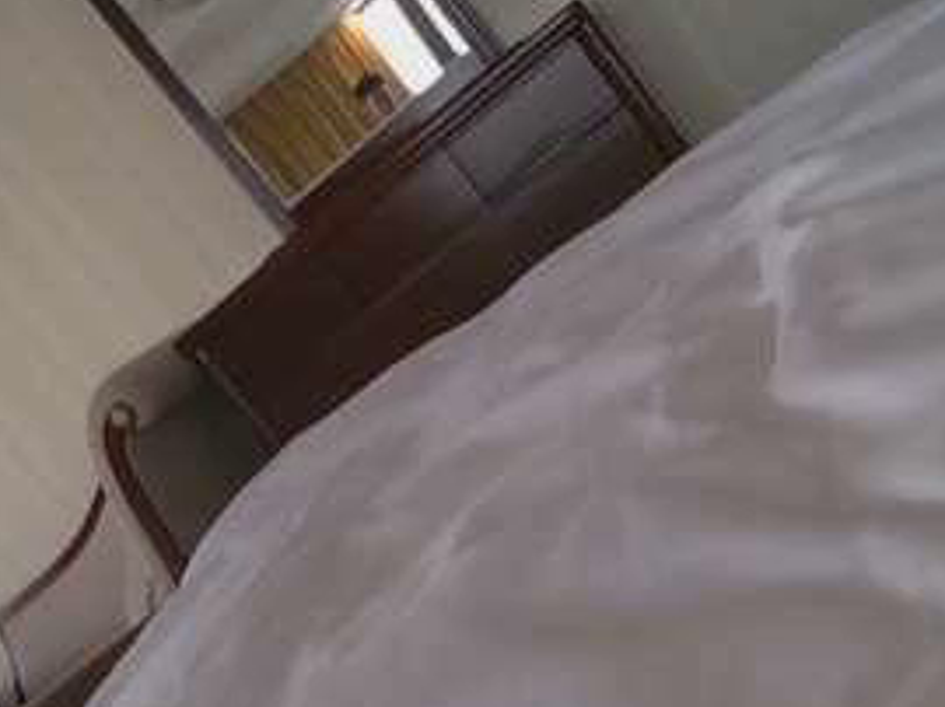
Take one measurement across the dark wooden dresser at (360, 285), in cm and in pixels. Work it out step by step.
Actual size: about 138.2 cm
Opposite edges: (120, 484), (627, 65)
Size in the image = sqrt((627 - 120)^2 + (484 - 65)^2) = 658 px
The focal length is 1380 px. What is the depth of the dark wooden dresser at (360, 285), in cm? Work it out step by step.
Depth = focal length * actual size / size in the image = 1380 * 138.2 / 658 = 289.8 cm
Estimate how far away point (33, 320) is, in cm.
361.8
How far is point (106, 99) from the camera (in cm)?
339.5
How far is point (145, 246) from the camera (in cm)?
351.5
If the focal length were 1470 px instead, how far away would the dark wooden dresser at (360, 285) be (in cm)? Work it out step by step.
Depth = focal length * actual size / size in the image = 1470 * 138.2 / 658 = 308.7 cm
